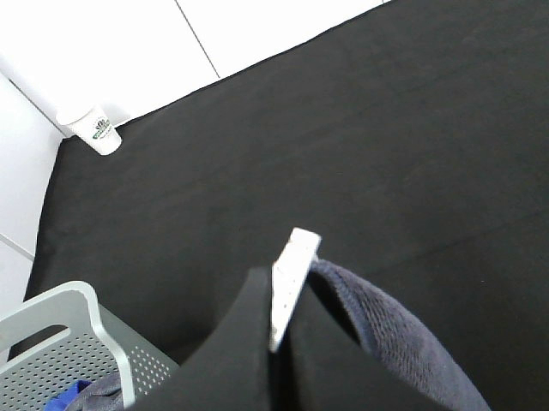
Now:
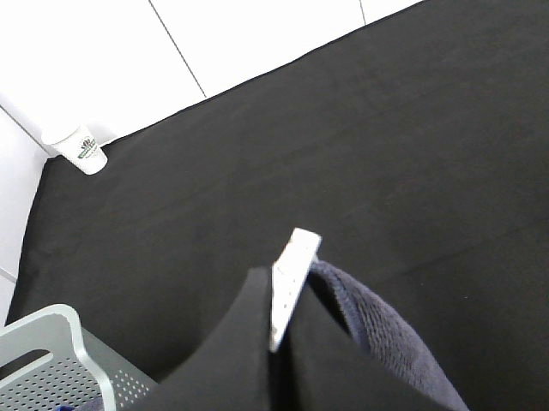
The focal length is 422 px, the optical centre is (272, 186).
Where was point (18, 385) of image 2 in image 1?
[37, 359]
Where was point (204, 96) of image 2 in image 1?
[218, 76]
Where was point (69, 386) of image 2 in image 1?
[86, 361]
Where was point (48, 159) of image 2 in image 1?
[63, 139]
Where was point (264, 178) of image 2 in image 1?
[278, 160]
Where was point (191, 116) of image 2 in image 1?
[205, 96]
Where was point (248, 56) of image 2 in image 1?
[262, 35]
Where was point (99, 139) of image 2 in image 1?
[114, 119]
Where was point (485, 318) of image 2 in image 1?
[501, 302]
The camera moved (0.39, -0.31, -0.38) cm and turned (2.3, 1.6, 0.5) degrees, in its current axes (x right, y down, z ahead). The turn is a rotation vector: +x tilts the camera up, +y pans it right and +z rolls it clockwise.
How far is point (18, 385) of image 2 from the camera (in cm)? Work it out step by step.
In image 1: (37, 359)
Lens distortion: small
With the camera's turn undone = (37, 359) rotated by (-2.3, -1.6, -0.5) degrees = (19, 384)
Parallax in x = 19 - 18 = 1 px, too small to triangulate
Depth by eye ≈ 46.7 cm
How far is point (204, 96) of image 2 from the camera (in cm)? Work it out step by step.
In image 1: (218, 76)
Lens distortion: small
With the camera's turn undone = (218, 76) rotated by (-2.3, -1.6, -0.5) degrees = (206, 94)
Parallax in x = 206 - 204 = 2 px, too small to triangulate
Depth by eye ≈ 98.8 cm
